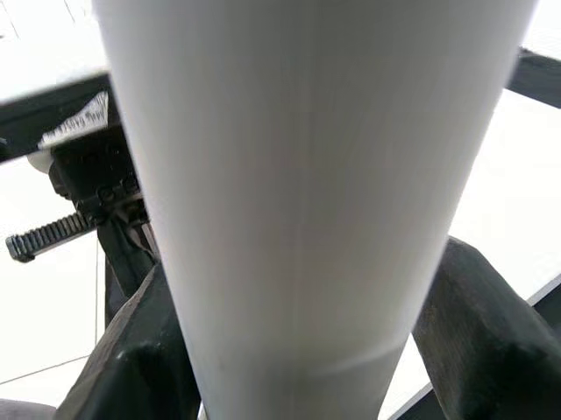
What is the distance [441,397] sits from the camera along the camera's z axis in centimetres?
6.7

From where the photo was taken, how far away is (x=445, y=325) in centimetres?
6.6

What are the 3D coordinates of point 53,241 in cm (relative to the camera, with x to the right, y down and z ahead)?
(-8.6, 1.4, 13.4)

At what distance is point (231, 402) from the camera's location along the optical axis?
61mm

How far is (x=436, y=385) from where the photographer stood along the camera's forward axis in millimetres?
69

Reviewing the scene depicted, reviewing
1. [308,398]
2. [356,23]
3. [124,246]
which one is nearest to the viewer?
[356,23]

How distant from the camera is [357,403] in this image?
2.51 inches

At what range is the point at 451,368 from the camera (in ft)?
0.209

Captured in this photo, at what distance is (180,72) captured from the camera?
0.039 meters

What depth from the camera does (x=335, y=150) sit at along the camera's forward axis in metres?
0.041

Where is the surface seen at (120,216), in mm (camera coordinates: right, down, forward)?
(-64, 4, 141)

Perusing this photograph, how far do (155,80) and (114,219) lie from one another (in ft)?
0.372

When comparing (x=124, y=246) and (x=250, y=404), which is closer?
(x=250, y=404)

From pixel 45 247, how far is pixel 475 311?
5.60 inches

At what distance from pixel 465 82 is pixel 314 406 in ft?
0.178

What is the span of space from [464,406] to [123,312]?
2.43 inches

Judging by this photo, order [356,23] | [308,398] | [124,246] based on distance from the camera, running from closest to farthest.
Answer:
[356,23], [308,398], [124,246]

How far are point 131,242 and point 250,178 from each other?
11.5cm

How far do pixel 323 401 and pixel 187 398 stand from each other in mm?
24

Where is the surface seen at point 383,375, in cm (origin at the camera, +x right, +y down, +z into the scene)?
(1.8, 3.1, 6.4)

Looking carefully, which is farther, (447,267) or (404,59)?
(447,267)

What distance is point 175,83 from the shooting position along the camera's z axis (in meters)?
0.040

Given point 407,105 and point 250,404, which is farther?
point 250,404
